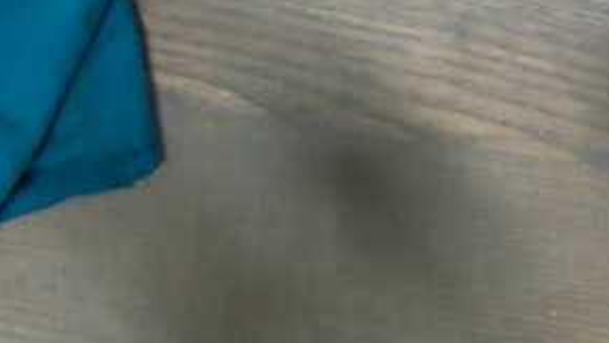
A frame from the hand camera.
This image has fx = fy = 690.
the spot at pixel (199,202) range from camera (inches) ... 13.1
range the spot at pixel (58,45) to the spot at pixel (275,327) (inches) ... 6.2
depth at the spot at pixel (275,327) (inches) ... 12.1
